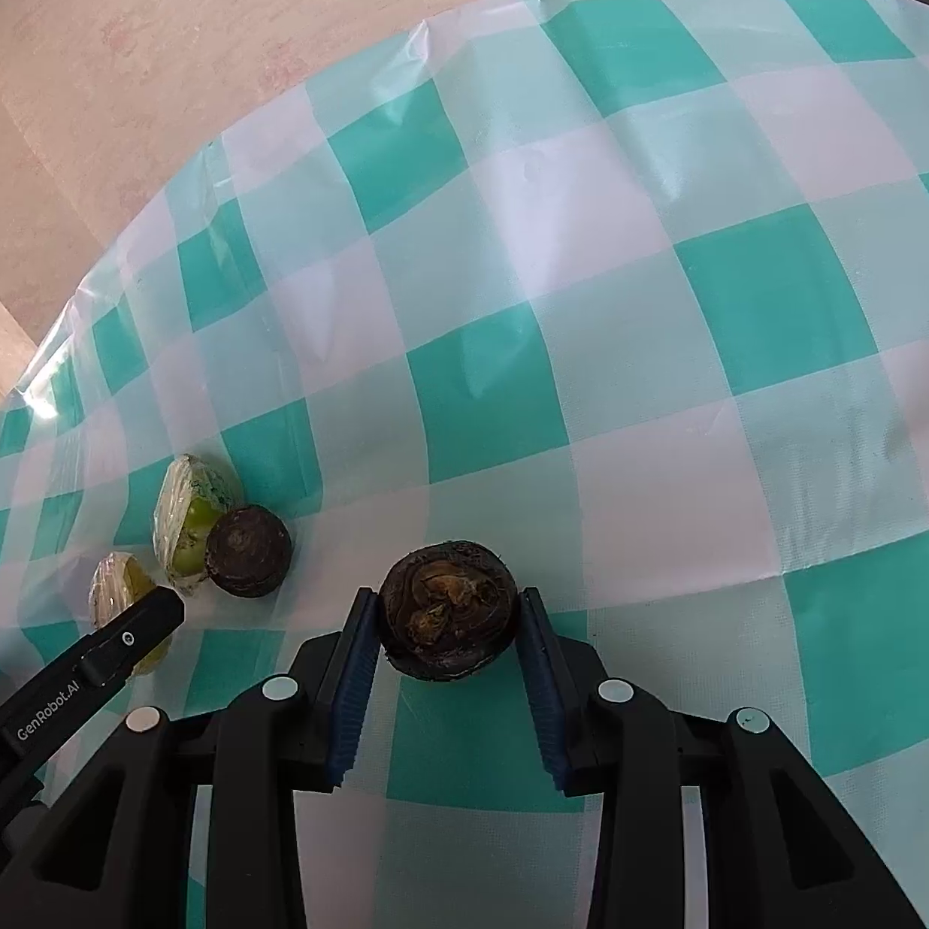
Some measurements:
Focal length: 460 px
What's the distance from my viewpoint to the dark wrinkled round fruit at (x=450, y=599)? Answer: 10.9 cm
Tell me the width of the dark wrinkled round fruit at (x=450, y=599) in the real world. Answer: 3.3 cm
